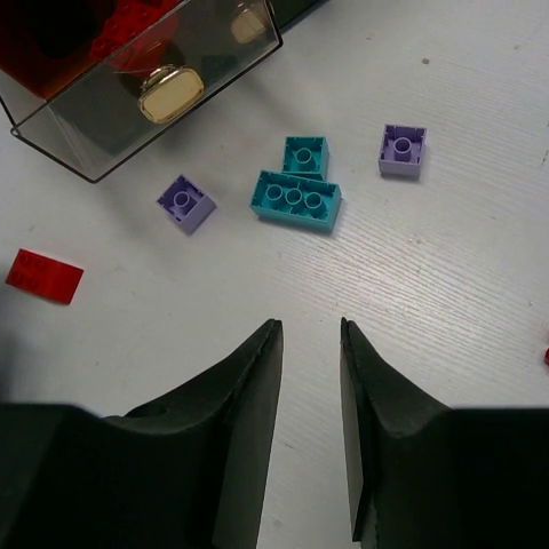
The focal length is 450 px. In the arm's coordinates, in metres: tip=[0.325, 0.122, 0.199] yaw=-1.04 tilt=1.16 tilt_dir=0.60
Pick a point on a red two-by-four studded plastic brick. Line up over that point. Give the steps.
Red two-by-four studded plastic brick: pixel (50, 279)
Where the gripper would land: (362, 371)
Offset right in the picture ≈ -0.254 m
Offset up in the picture ≈ 0.074 m
Picture right, in the arm's axes = (cos(yaw), sin(yaw)) = (cos(-1.04), sin(-1.04)) = (0.506, -0.862)
Picture up, in the arm's axes = (-sin(yaw), cos(yaw)) = (0.862, 0.506)
Move = offset right × picture right + offset up × picture up = -0.254 × (0.506, -0.862) + 0.074 × (0.862, 0.506) = (-0.065, 0.256) m
New position = tip + move = (0.325, 0.122) + (-0.065, 0.256) = (0.260, 0.378) m
Length of the move = √((-0.065)² + 0.256²) = 0.264 m
Lined up before moving (within 0.02 m)? 0.264 ≥ 0.02, so no
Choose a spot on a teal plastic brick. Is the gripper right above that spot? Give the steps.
Teal plastic brick: pixel (304, 203)
Where the gripper would land: (362, 371)
Offset right in the picture ≈ -0.039 m
Offset up in the picture ≈ 0.123 m
Picture right, in the arm's axes = (cos(yaw), sin(yaw)) = (cos(-1.04), sin(-1.04)) = (0.506, -0.862)
Picture up, in the arm's axes = (-sin(yaw), cos(yaw)) = (0.862, 0.506)
Move = offset right × picture right + offset up × picture up = -0.039 × (0.506, -0.862) + 0.123 × (0.862, 0.506) = (0.086, 0.096) m
New position = tip + move = (0.325, 0.122) + (0.086, 0.096) = (0.411, 0.218) m
Length of the move = √(0.086² + 0.096²) = 0.129 m
Lined up (within 0.02 m)? 0.129 ≥ 0.02, so no
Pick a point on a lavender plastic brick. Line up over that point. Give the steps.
Lavender plastic brick: pixel (185, 203)
Where the gripper would land: (362, 371)
Offset right in the picture ≈ -0.143 m
Offset up in the picture ≈ 0.136 m
Picture right, in the arm's axes = (cos(yaw), sin(yaw)) = (cos(-1.04), sin(-1.04)) = (0.506, -0.862)
Picture up, in the arm's axes = (-sin(yaw), cos(yaw)) = (0.862, 0.506)
Move = offset right × picture right + offset up × picture up = -0.143 × (0.506, -0.862) + 0.136 × (0.862, 0.506) = (0.045, 0.192) m
New position = tip + move = (0.325, 0.122) + (0.045, 0.192) = (0.370, 0.314) m
Length of the move = √(0.045² + 0.192²) = 0.197 m
Lined up before moving (within 0.02 m)? 0.197 ≥ 0.02, so no
